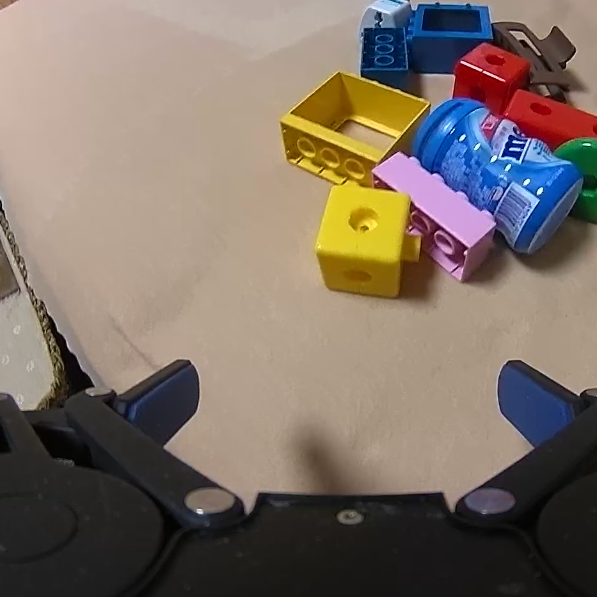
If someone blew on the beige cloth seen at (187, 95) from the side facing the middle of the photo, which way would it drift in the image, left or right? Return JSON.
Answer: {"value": "left"}
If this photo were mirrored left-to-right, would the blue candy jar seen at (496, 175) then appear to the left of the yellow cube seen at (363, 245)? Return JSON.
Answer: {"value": "yes"}
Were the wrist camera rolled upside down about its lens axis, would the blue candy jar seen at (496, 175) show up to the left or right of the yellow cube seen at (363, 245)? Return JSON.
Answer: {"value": "left"}
